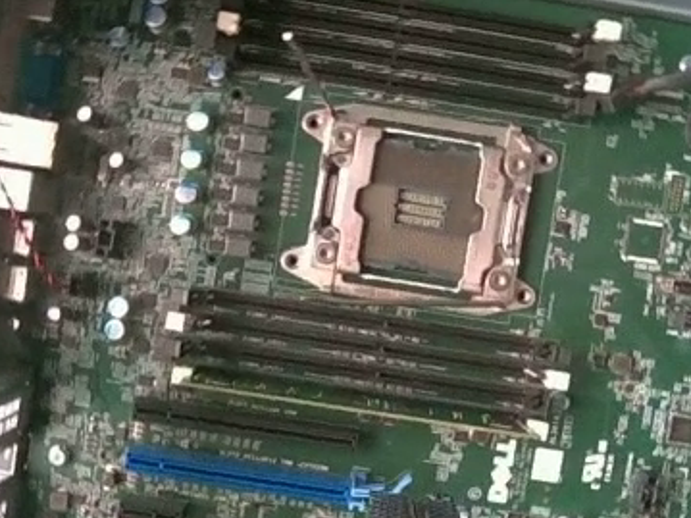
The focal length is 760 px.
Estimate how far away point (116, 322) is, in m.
0.298
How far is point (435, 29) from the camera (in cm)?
29.9
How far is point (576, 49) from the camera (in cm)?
30.1
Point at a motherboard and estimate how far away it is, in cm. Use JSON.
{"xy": [378, 249], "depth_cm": 30.3}
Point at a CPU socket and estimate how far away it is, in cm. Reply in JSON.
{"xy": [420, 205], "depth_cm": 30.4}
